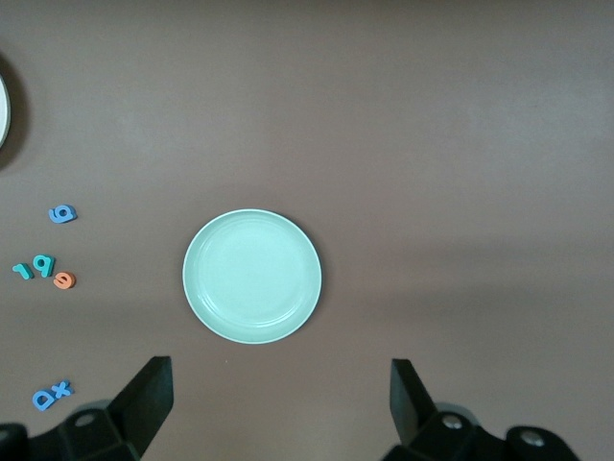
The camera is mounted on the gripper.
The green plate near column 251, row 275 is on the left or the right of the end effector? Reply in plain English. Pretty sure it's left.
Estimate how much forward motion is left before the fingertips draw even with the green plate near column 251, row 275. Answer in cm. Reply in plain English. Roughly 38.4 cm.
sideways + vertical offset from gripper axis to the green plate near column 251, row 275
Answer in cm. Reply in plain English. Shift 7.1 cm left and 4.9 cm down.
